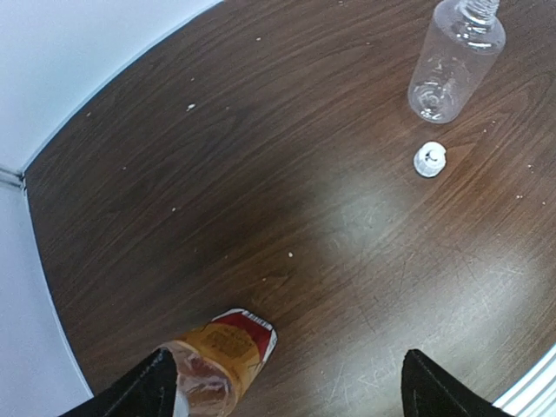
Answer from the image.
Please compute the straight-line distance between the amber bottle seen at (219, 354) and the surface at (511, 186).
It comes to 14.0 in.

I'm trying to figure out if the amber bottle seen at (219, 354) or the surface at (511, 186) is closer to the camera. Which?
The amber bottle seen at (219, 354), I think.

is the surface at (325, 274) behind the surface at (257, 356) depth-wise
yes

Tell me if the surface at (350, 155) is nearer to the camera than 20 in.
yes

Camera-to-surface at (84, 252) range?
Its depth is about 13.9 in.

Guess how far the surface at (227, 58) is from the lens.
Estimated at 14.5 in.

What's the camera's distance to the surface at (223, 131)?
Its depth is about 13.7 in.

